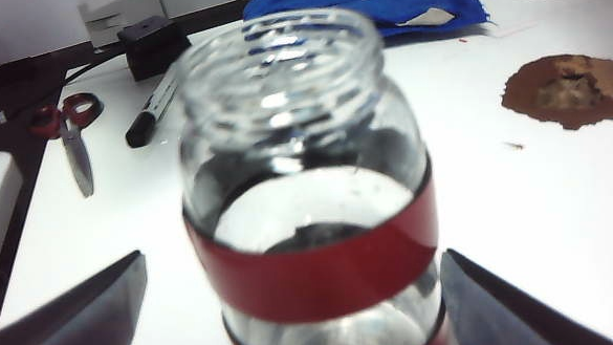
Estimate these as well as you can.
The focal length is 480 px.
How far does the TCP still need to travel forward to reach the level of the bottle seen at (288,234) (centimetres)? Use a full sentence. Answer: The bottle seen at (288,234) lies ahead of the gripper tips, along the gripper axis, by 1.0 centimetres.
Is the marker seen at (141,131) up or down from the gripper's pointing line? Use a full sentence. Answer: For pointing at the marker seen at (141,131), the required vertical shift in the gripper's frame is down.
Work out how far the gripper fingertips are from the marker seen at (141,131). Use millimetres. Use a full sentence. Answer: The marker seen at (141,131) sits 282 millimetres from the gripper's fingertips.
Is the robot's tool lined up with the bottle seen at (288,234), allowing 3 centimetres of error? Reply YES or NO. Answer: YES
